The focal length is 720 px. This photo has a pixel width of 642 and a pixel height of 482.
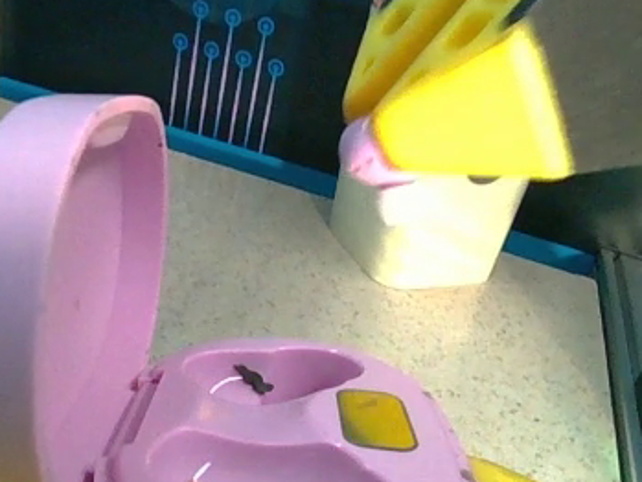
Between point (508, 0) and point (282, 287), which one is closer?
point (508, 0)

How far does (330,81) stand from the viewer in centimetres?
73.5

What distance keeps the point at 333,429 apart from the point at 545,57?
0.302 ft

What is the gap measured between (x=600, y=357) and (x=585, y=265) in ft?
0.601

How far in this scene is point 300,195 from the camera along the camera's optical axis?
698mm

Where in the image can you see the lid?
(48,300)

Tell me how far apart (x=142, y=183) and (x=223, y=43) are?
69.0cm

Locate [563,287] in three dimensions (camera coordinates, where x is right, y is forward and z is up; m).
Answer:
(0.213, 0.643, -0.041)

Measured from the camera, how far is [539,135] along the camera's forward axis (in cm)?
14.6

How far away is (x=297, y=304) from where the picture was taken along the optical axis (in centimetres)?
53.6

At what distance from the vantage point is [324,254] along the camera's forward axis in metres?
0.607

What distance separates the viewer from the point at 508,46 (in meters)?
0.137

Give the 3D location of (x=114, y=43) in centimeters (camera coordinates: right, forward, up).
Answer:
(-23.0, 78.4, 22.0)

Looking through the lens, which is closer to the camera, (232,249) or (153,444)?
(153,444)

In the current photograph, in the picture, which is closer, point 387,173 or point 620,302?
point 387,173

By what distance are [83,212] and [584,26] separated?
106mm

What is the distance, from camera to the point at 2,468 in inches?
2.20

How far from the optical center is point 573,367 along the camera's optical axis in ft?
1.761
